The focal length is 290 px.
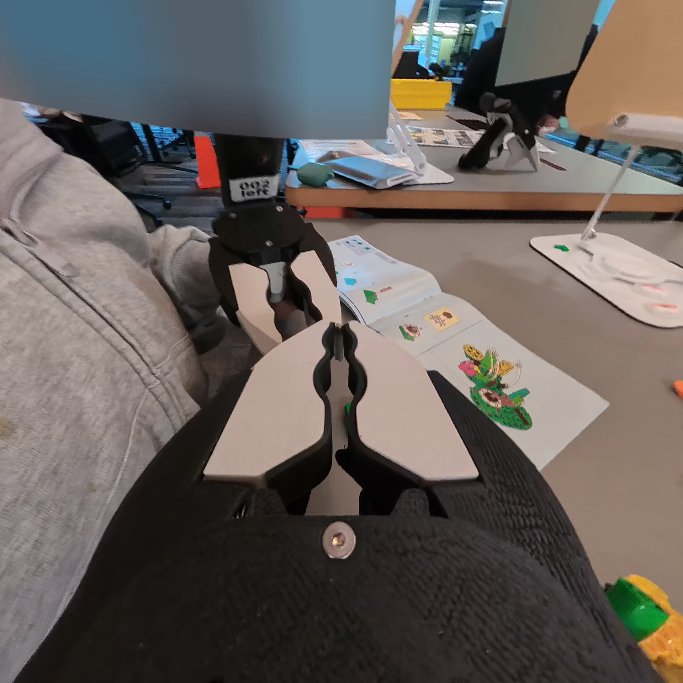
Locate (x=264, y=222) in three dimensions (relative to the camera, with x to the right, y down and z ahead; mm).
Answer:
(-65, -100, 241)

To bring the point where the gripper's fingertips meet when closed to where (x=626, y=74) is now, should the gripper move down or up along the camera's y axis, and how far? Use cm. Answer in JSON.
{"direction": "up", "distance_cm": 29.6}

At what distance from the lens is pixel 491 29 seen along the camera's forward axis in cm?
398.7

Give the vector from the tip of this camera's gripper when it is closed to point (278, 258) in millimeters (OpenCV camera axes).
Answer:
(-53, -63, 100)

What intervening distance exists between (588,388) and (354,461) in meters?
0.290

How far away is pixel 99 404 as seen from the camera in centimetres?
14.2

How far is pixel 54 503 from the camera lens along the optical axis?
111 millimetres

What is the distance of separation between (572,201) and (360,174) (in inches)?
15.29

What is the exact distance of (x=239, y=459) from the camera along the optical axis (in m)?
0.068

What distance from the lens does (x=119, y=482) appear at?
136 millimetres

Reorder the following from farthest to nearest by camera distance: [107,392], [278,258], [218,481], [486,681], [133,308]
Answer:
[278,258]
[133,308]
[107,392]
[218,481]
[486,681]

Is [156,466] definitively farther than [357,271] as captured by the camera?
No

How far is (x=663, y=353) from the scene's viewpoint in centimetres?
29.5

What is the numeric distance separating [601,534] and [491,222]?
50.1 cm

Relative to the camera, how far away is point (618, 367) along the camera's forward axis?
0.917 feet

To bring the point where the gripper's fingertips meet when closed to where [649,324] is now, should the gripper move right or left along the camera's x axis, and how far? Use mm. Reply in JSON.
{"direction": "right", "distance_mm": 352}

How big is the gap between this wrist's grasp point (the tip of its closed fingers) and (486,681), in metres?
0.121

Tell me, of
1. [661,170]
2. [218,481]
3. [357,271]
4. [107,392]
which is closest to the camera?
[218,481]

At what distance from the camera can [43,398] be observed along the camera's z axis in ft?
0.401

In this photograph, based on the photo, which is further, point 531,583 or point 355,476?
point 355,476

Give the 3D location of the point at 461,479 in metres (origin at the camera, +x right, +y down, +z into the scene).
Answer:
(0.027, 0.031, 0.064)

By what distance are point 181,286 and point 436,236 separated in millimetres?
396

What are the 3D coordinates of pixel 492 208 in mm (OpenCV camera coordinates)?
(278, -244, 525)

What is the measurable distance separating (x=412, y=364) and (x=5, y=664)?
0.526 feet

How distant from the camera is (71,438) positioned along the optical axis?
125 mm

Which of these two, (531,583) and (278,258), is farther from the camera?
(278,258)

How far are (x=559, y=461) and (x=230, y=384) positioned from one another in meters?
0.243
